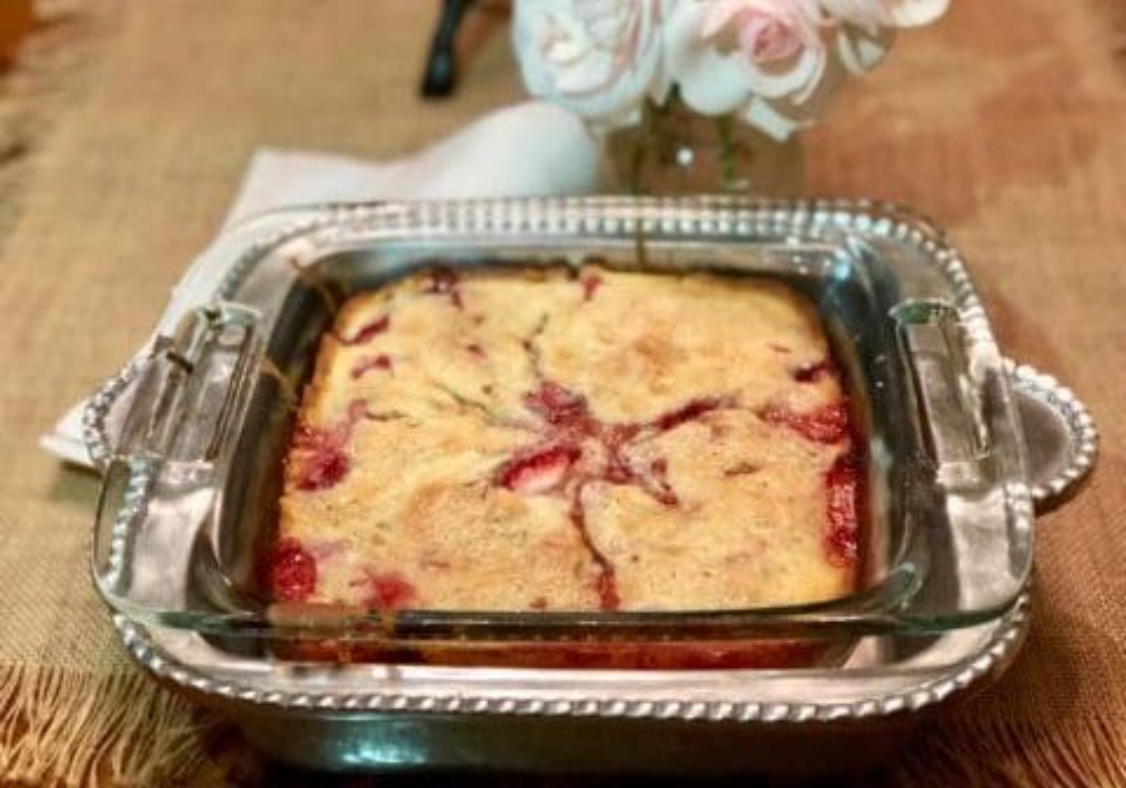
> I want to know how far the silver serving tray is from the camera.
63.0 cm
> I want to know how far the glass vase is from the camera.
85.0 cm
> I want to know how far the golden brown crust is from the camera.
73.1 cm
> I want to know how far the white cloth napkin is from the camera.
90.5 cm
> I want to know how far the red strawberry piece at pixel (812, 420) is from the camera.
73.9 cm
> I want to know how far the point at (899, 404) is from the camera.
71.9 cm
